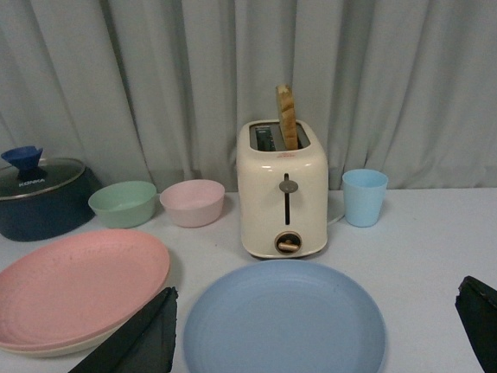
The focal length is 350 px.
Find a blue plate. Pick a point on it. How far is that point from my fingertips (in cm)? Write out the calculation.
Where the fingertips would meet: pixel (302, 289), depth ≈ 10.0 cm
Blue plate: pixel (284, 335), depth ≈ 39.6 cm
Ahead = object depth − fingertip depth = 39.6 − 10.0 = 29.6 cm
Right of the fingertips ≈ 0.3 cm
Down from the fingertips ≈ 12.0 cm
Distance = √(ahead² + right² + down²) = √(29.6² + 0.3² + 12.0²) = 31.9 cm
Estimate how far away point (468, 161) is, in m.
0.677
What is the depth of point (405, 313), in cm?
42.9
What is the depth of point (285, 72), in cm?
58.7
